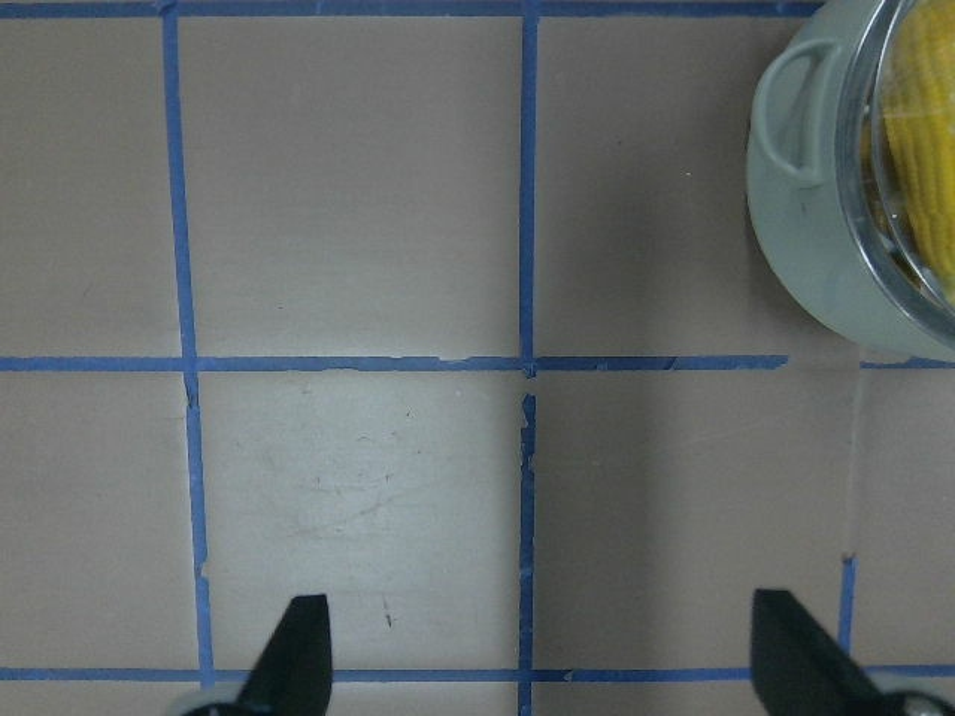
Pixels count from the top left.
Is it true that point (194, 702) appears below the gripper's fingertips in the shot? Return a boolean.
True
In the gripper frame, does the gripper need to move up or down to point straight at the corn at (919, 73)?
Up
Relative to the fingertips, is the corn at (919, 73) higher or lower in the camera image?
Higher
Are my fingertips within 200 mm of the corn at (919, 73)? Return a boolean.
False
